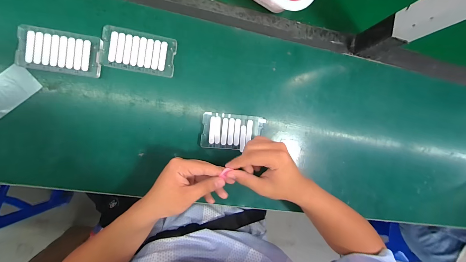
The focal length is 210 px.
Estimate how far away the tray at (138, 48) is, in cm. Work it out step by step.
Endpoints: (101, 38), (176, 52)
Physical size ≈ 13.5 cm
Size in the image = √((176 - 101)² + (52 - 38)²) = 76 px
Depth = focal length · physical size / size in the image = 210 · 13.5 / 76 = 37.3 cm
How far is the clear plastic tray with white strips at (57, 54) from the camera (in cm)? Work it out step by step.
Endpoints: (17, 46), (99, 58)
Physical size ≈ 14.0 cm
Size in the image = √((99 - 17)² + (58 - 46)²) = 83 px
Depth = focal length · physical size / size in the image = 210 · 14.0 / 83 = 35.4 cm
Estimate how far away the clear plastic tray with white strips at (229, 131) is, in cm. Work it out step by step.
Endpoints: (202, 115), (266, 122)
Physical size ≈ 12.5 cm
Size in the image = √((266 - 202)² + (122 - 115)²) = 64 px
Depth = focal length · physical size / size in the image = 210 · 12.5 / 64 = 41.0 cm
